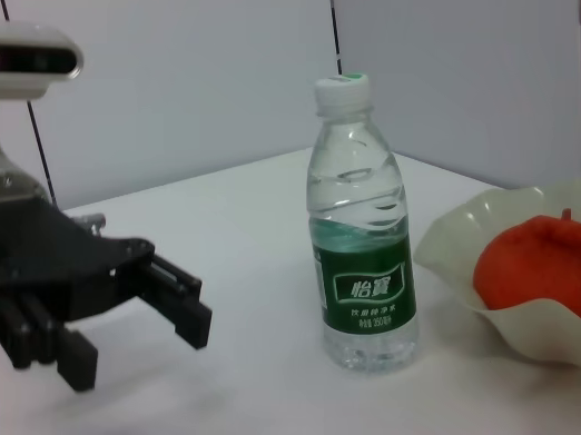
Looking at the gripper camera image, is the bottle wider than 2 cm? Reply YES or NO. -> YES
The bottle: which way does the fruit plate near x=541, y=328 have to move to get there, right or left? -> left
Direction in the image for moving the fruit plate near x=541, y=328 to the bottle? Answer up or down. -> up
